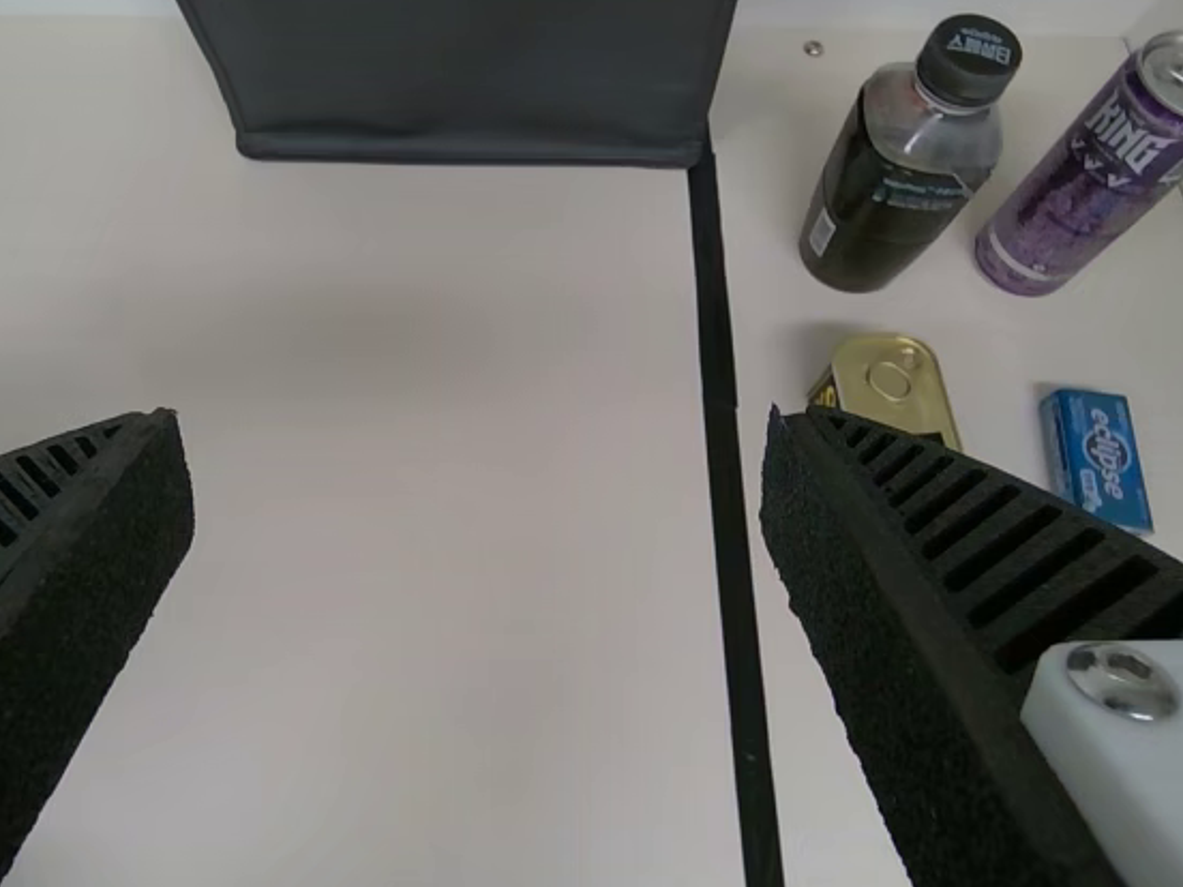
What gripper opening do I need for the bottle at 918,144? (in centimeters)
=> 7.0 centimeters.
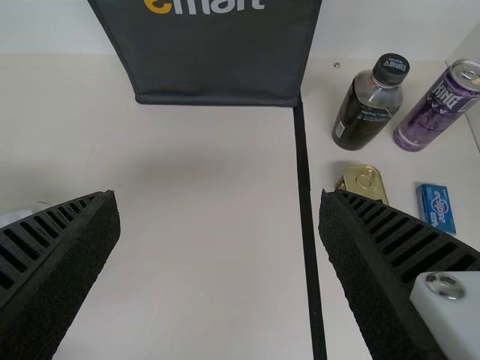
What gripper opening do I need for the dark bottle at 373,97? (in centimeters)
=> 7.0 centimeters.
